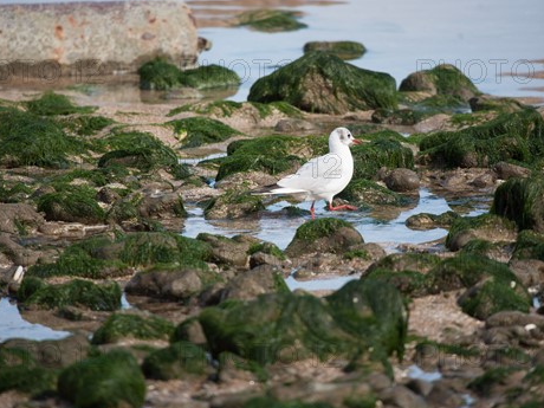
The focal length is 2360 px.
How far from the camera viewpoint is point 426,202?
72.7 feet

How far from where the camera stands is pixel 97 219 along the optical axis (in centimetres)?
1989

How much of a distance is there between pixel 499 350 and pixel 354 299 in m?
0.97

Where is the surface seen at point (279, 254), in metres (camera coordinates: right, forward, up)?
(0.06, 17.30, -0.37)

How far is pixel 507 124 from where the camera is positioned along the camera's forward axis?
2577 cm

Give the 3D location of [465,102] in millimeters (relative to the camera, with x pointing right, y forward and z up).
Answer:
(2687, 32784, 1413)

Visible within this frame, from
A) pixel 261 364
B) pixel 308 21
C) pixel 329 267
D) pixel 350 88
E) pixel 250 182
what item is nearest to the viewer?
pixel 261 364

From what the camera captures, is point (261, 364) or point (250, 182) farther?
point (250, 182)

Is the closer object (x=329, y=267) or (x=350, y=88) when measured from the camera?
(x=329, y=267)

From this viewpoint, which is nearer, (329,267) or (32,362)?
(32,362)

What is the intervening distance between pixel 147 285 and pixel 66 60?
20435 millimetres

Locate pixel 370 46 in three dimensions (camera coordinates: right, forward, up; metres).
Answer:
(1.76, 42.07, 2.80)

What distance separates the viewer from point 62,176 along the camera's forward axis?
23.2 meters

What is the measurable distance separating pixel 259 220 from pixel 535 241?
400 centimetres

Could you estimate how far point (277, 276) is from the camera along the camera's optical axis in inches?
599

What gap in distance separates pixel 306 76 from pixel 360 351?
62.8ft

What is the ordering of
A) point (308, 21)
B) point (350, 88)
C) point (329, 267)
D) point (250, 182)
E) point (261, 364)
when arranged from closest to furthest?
1. point (261, 364)
2. point (329, 267)
3. point (250, 182)
4. point (350, 88)
5. point (308, 21)

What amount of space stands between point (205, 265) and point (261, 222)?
3.79m

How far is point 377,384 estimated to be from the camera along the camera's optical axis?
39.1ft

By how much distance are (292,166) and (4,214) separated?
5.65 metres

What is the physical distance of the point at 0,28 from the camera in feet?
115

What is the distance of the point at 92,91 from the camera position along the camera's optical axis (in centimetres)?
3409

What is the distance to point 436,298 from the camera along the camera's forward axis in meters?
15.0
